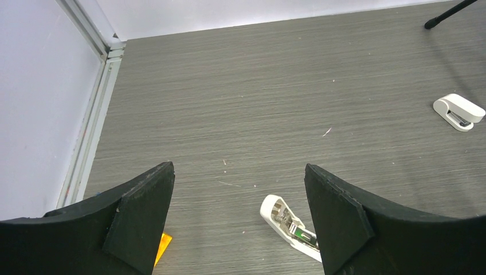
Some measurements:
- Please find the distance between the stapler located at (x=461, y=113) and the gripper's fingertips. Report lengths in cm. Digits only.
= 43.5
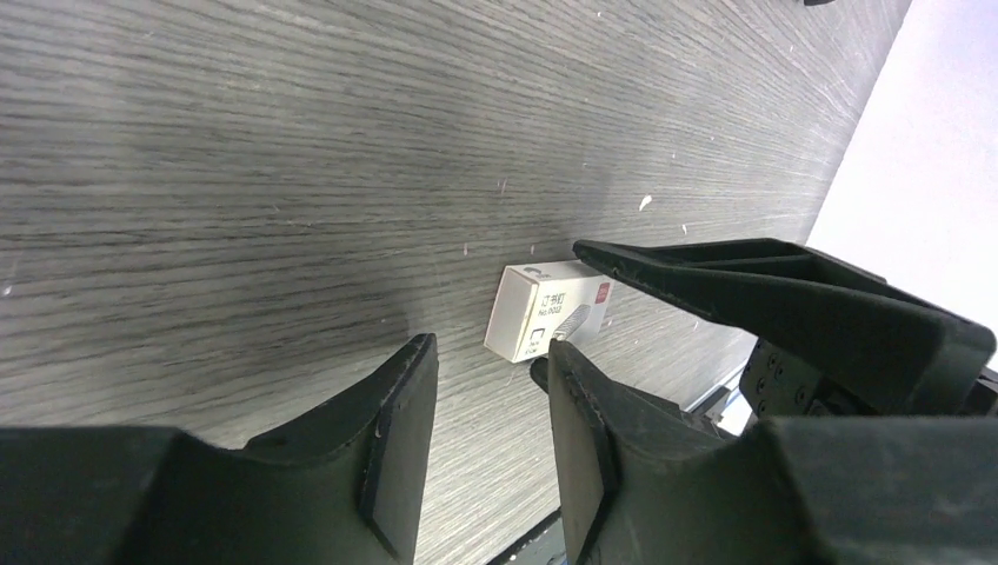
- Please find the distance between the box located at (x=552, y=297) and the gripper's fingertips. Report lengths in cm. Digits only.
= 3.4
